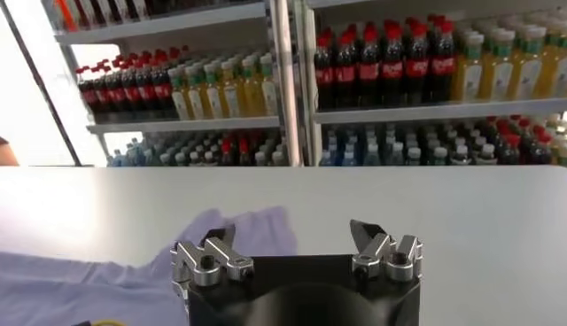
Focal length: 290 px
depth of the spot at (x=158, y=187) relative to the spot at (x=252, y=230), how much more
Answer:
around 13.6 centimetres
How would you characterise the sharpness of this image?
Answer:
Somewhat soft and low in detail.
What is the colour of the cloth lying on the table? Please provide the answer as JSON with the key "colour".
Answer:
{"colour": "lavender"}
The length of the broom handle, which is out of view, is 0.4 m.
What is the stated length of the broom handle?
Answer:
0.4 m
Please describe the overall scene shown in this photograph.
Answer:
The photograph shows a pale, flat surface viewed from above a dark gripper with two metallic fingers, with a crumpled piece of fabric lying towards the left. Behind the surface stand shelves filled with rows of bottled drinks.
